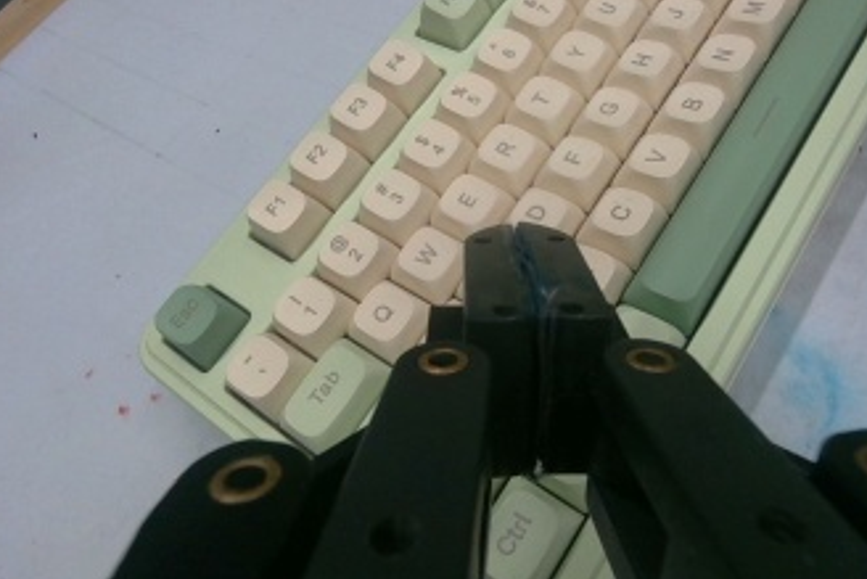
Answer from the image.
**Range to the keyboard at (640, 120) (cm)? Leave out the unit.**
15.5

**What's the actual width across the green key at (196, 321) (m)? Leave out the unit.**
0.019

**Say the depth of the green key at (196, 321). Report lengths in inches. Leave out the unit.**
5.9

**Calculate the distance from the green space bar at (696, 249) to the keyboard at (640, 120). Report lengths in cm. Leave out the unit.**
4.2

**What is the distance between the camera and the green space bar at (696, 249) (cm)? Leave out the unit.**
13.6

